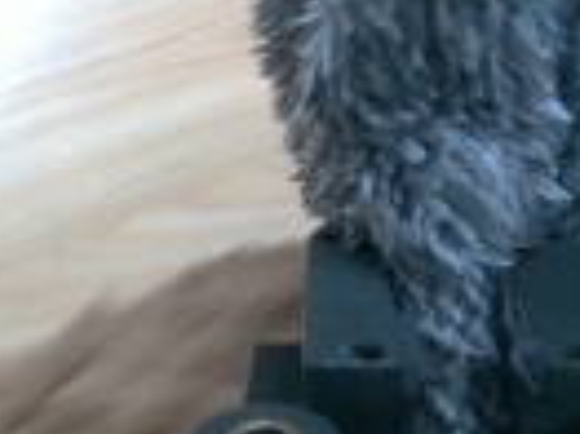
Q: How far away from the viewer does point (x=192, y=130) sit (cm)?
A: 28.5
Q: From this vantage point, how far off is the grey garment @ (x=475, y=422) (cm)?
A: 9.0
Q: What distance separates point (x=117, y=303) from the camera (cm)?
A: 24.4
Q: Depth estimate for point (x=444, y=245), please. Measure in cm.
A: 9.6
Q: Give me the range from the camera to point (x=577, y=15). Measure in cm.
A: 11.0
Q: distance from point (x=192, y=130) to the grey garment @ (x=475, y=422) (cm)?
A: 20.5
